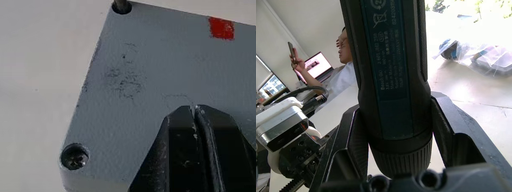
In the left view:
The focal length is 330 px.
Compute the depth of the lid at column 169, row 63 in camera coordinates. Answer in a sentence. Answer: The lid at column 169, row 63 sits 119 millimeters from the camera.
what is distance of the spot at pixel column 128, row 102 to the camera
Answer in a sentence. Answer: The image puts the spot at pixel column 128, row 102 at a depth of 106 millimeters.
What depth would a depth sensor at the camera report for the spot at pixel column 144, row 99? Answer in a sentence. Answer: The camera depth at the spot at pixel column 144, row 99 is 106 millimeters.
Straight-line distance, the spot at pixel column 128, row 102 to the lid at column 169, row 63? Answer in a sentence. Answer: The vector from the spot at pixel column 128, row 102 to the lid at column 169, row 63 has a length of 24 millimeters.
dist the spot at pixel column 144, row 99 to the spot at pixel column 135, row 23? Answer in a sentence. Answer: The actual distance between the spot at pixel column 144, row 99 and the spot at pixel column 135, row 23 is close to 35 millimeters.
